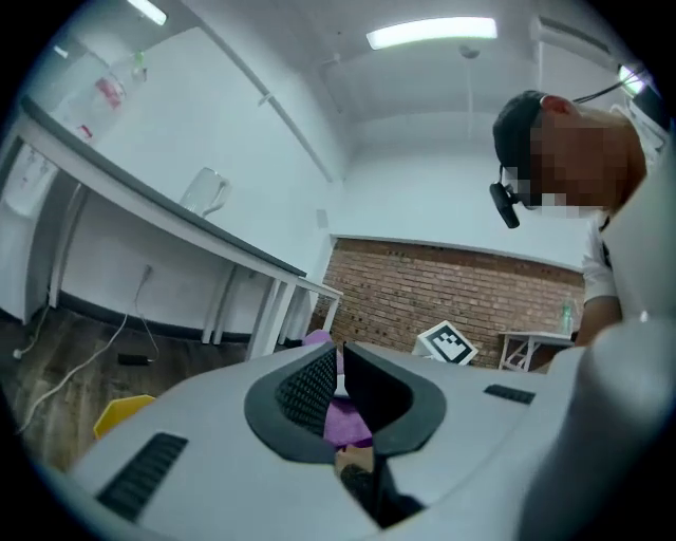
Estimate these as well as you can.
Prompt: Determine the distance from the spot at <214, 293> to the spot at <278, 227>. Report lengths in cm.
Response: The real-world distance between the spot at <214, 293> and the spot at <278, 227> is approximately 79.0 centimetres.

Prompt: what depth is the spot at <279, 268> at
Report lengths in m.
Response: The depth of the spot at <279, 268> is 0.639 metres.

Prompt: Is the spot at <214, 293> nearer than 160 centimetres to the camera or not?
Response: Yes.

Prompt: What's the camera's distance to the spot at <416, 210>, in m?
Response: Looking through the camera, the spot at <416, 210> is about 1.540 metres away.

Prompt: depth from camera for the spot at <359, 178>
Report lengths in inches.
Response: In camera coordinates, the spot at <359, 178> has a depth of 82.9 inches.

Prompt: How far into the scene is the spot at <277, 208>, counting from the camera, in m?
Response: In camera coordinates, the spot at <277, 208> has a depth of 1.389 metres.

